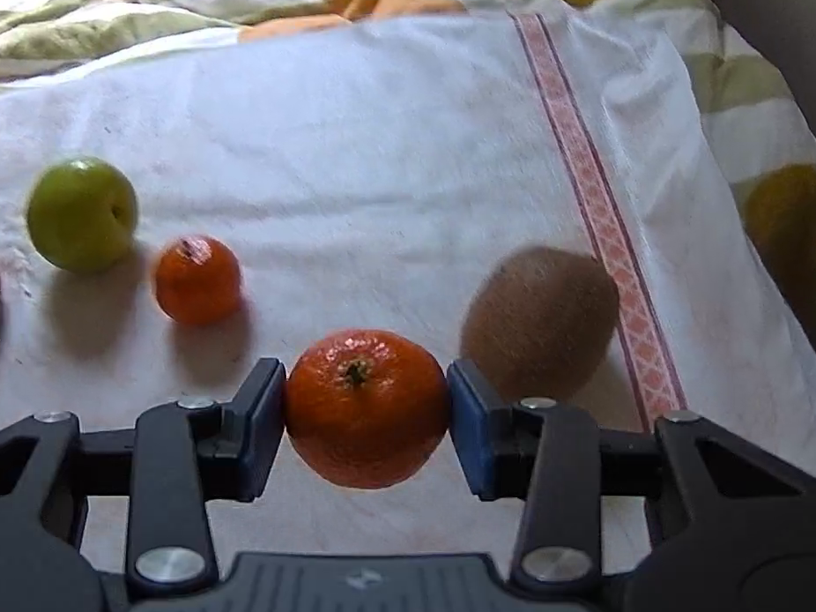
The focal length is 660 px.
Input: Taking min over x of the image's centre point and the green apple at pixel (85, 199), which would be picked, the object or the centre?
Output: the object
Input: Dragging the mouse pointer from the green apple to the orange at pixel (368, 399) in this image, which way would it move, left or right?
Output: right
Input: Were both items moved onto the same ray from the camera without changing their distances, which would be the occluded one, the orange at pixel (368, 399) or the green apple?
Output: the green apple
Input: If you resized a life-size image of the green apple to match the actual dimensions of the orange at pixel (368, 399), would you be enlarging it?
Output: no
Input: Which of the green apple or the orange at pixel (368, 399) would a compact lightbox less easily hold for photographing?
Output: the green apple
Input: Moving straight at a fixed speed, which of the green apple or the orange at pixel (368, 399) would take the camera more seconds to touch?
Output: the green apple
